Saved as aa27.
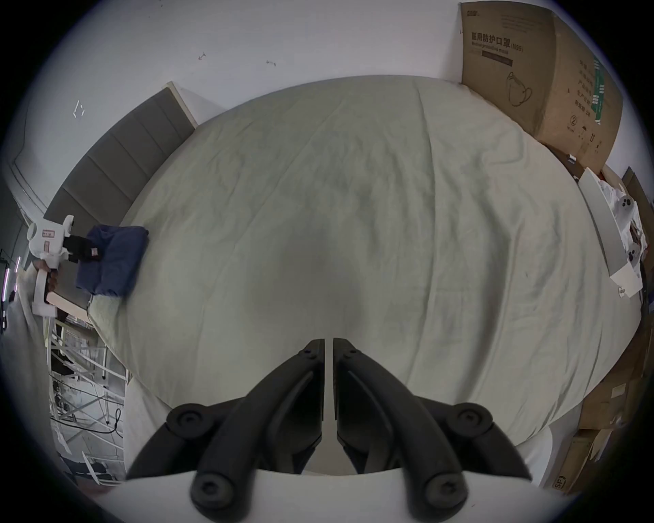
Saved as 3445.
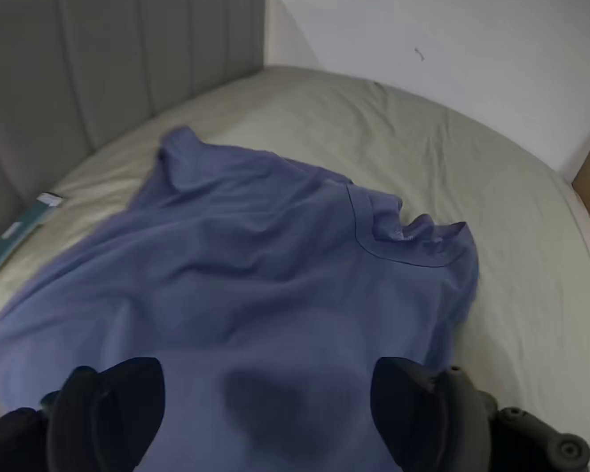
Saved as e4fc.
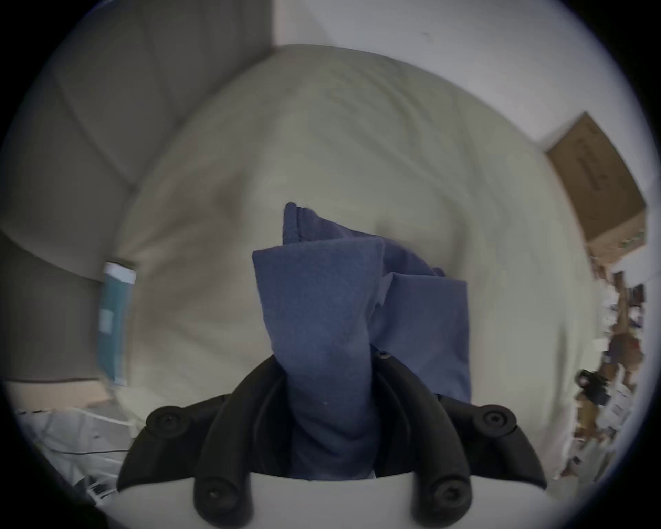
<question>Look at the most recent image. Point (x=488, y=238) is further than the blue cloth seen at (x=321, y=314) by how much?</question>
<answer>about 15.9 cm</answer>
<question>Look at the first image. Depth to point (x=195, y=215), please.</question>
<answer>about 29.2 cm</answer>
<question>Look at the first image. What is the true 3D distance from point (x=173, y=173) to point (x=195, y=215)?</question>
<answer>about 37.6 cm</answer>
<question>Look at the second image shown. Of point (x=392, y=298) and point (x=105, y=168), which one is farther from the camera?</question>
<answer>point (x=105, y=168)</answer>
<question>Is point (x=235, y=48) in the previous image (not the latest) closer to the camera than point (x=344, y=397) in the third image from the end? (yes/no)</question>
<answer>no</answer>
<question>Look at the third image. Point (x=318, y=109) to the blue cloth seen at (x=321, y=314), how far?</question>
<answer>about 36.6 cm</answer>
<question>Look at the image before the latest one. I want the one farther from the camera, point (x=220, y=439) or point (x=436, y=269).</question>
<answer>point (x=436, y=269)</answer>
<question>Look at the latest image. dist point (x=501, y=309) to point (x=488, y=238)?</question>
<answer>about 11.0 cm</answer>
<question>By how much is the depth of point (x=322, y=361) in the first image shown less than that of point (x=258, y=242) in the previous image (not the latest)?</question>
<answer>11.5 cm</answer>
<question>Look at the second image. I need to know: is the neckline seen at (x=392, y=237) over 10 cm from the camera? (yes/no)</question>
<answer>yes</answer>
